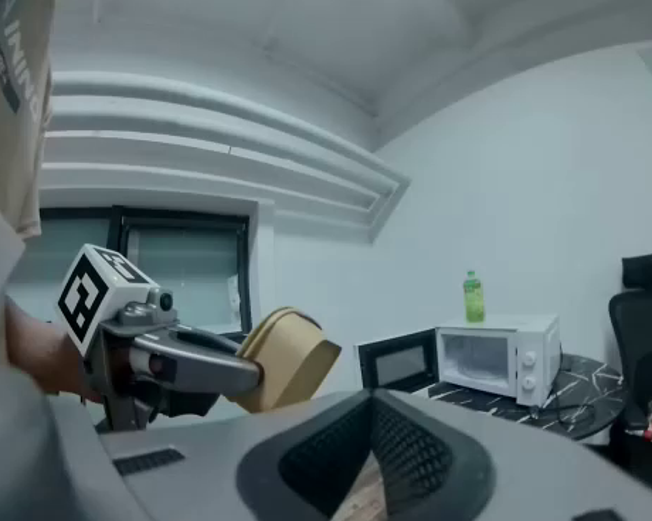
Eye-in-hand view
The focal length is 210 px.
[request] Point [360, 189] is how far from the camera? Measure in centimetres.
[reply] approx. 185.1 centimetres
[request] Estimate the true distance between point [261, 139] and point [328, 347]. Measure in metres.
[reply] approx. 1.297 metres
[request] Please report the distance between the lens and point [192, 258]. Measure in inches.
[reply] approx. 56.8 inches
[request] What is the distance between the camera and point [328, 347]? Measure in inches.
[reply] approx. 7.7 inches
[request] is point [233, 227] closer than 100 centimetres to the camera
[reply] nope
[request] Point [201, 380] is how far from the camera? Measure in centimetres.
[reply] approx. 14.6 centimetres
